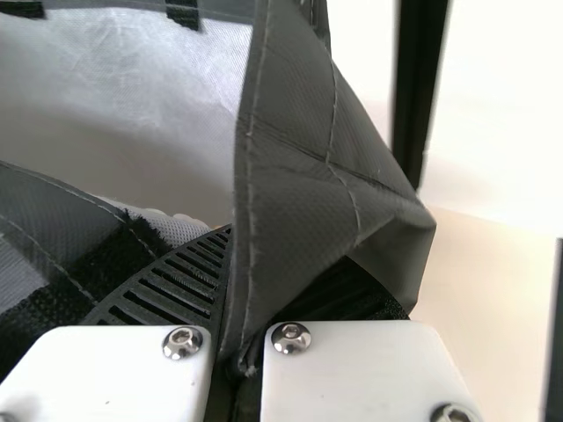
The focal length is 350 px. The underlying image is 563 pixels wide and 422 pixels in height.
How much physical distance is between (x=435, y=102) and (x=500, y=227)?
187 millimetres

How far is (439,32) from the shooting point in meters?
0.276

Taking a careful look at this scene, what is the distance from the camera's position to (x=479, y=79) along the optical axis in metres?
0.291

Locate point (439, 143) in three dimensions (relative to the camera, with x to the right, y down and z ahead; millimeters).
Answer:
(166, -71, 363)

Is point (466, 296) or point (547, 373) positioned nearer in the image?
point (547, 373)

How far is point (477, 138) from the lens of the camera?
33.7cm

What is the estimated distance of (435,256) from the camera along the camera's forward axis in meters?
0.404

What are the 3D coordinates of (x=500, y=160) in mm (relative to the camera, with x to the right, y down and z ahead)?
(219, -50, 343)

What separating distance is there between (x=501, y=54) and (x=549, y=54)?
3.0cm

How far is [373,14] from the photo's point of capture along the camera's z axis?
293mm

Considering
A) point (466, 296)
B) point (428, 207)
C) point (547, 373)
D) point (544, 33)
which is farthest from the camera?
point (428, 207)

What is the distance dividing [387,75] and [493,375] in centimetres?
30.3

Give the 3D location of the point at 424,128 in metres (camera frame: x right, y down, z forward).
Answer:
(0.148, -0.085, 0.357)

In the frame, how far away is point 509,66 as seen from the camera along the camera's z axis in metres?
0.272

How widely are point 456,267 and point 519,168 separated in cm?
12.4

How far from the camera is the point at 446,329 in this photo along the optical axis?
1.166 feet

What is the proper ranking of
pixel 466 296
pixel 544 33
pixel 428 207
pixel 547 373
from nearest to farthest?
pixel 544 33 < pixel 547 373 < pixel 466 296 < pixel 428 207

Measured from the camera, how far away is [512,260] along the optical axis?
0.383 meters

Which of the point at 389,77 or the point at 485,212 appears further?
the point at 485,212

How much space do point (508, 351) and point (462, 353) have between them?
4.3cm

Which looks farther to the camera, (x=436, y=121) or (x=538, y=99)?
(x=436, y=121)

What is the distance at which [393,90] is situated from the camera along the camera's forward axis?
1.116ft

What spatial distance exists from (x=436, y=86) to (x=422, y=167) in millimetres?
108
